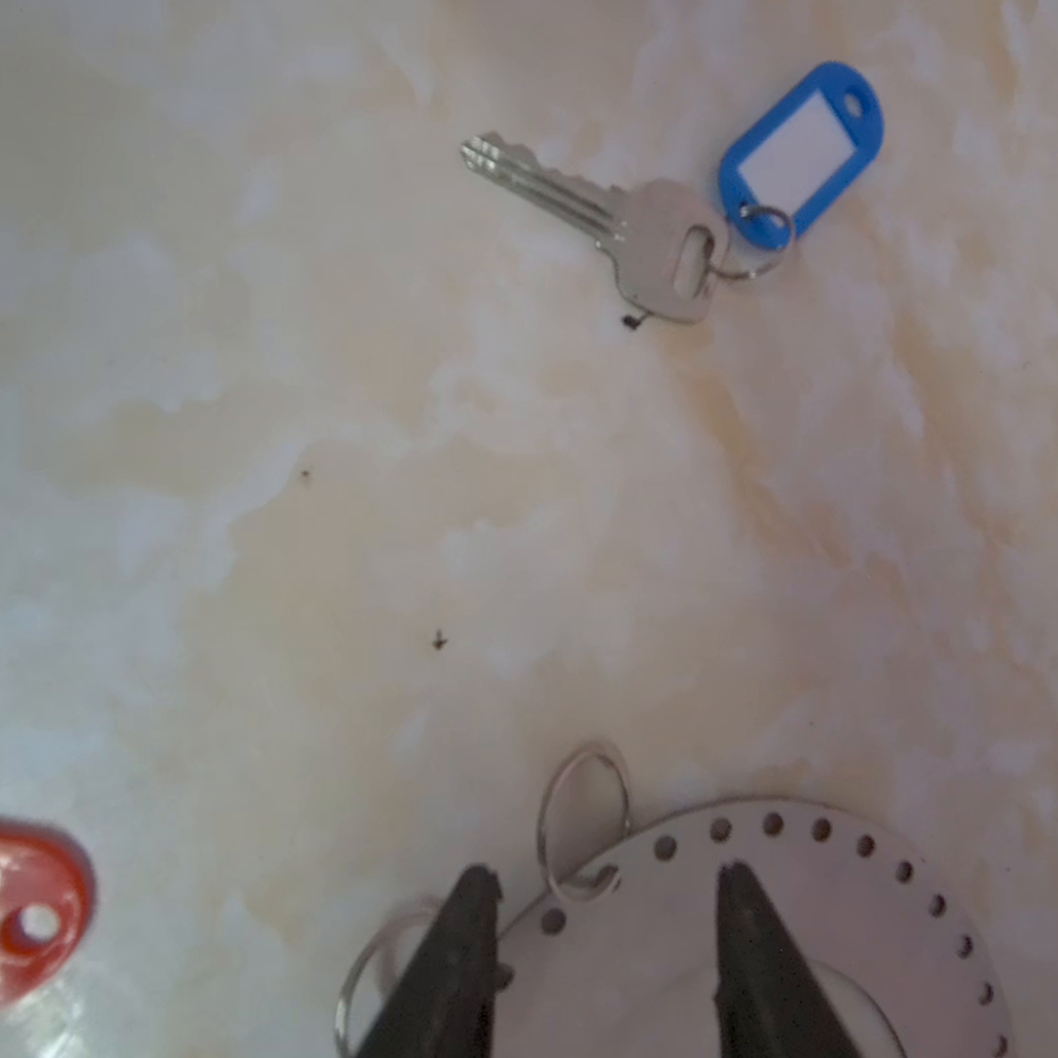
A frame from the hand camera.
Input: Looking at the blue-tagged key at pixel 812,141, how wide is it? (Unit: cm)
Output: roughly 2.2 centimeters
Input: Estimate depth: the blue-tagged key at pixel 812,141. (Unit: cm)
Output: roughly 14.6 centimeters
